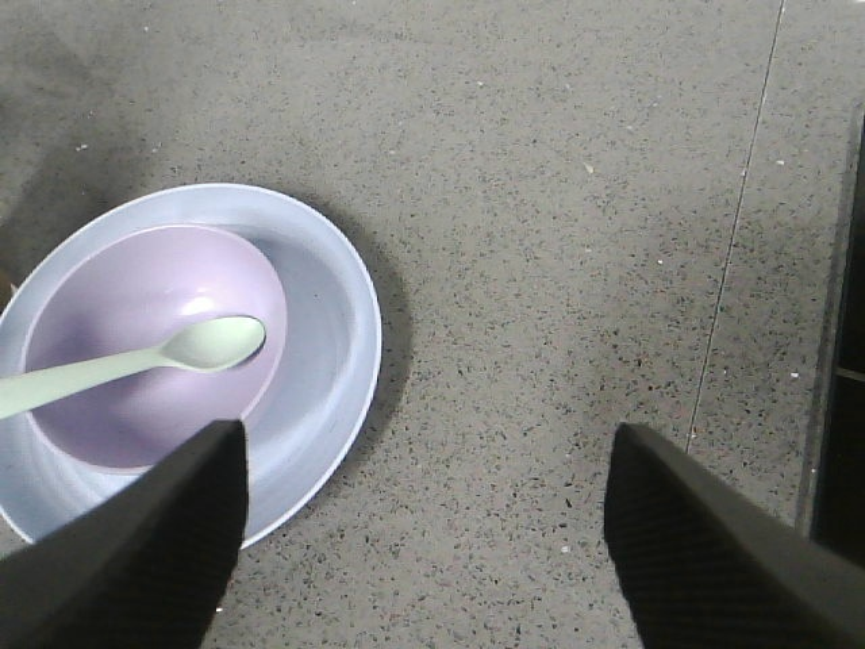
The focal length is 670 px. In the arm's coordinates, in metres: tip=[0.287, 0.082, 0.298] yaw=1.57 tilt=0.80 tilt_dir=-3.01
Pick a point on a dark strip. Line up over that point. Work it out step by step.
Dark strip: pixel (842, 354)
Spot straight below the gripper: (483, 553)
Error right in the picture ≈ 0.182 m
Error up in the picture ≈ 0.095 m
Picture right, in the arm's axes = (cos(yaw), sin(yaw)) = (cos(1.57), sin(1.57)) = (0.001, 1.000)
Picture up, in the arm's axes = (-sin(yaw), cos(yaw)) = (-1.000, 0.001)
Move = error right × picture right + error up × picture up = 0.182 × (0.001, 1.000) + 0.095 × (-1.000, 0.001) = (-0.095, 0.182) m
New position = tip + move = (0.287, 0.082) + (-0.095, 0.182) = (0.192, 0.264) m
Distance to move = √((-0.095)² + 0.182²) = 0.205 m
Lined up already (within 0.02 m)? 0.205 ≥ 0.02, so no
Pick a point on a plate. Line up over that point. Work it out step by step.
Plate: pixel (333, 338)
Spot straight below the gripper: (483, 553)
Error right in the picture ≈ -0.081 m
Error up in the picture ≈ 0.110 m
Picture right, in the arm's axes = (cos(yaw), sin(yaw)) = (cos(1.57), sin(1.57)) = (0.001, 1.000)
Picture up, in the arm's axes = (-sin(yaw), cos(yaw)) = (-1.000, 0.001)
Move = error right × picture right + error up × picture up = -0.081 × (0.001, 1.000) + 0.110 × (-1.000, 0.001) = (-0.110, -0.081) m
New position = tip + move = (0.287, 0.082) + (-0.110, -0.081) = (0.177, 0.001) m
Distance to move = √((-0.110)² + (-0.081)²) = 0.137 m
Lined up already (within 0.02 m)? 0.137 ≥ 0.02, so no
